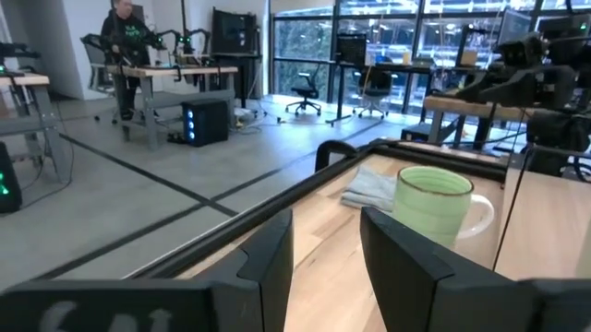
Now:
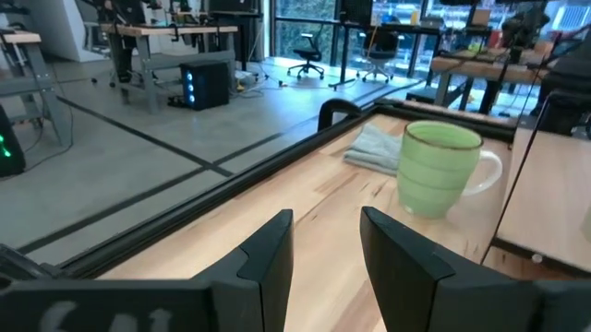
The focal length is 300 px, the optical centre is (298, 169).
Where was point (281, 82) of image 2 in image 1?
[279, 119]
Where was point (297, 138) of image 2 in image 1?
[295, 175]
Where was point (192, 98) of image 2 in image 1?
[192, 135]
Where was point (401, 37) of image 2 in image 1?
[394, 75]
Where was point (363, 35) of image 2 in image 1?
[358, 74]
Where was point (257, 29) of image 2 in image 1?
[256, 70]
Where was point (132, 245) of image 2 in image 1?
hidden
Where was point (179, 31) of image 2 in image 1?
[182, 72]
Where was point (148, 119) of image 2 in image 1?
[148, 155]
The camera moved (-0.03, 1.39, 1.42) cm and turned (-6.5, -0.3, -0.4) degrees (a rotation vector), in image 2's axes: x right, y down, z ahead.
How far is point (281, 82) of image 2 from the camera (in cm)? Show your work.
Match in image 1: (279, 119)
Lens distortion: small
Corrected for the turn = (279, 119) rotated by (6.5, 0.3, 0.4) degrees = (281, 83)
Parallax in y = 83 - 82 = 1 px, too small to triangulate
Depth by eye ≈ 472.7 cm
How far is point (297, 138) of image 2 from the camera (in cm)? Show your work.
Match in image 1: (295, 175)
Lens distortion: small
Corrected for the turn = (295, 175) rotated by (6.5, 0.3, 0.4) degrees = (297, 141)
Parallax in y = 141 - 138 = 3 px, too small to triangulate
Depth by eye ≈ 283.9 cm
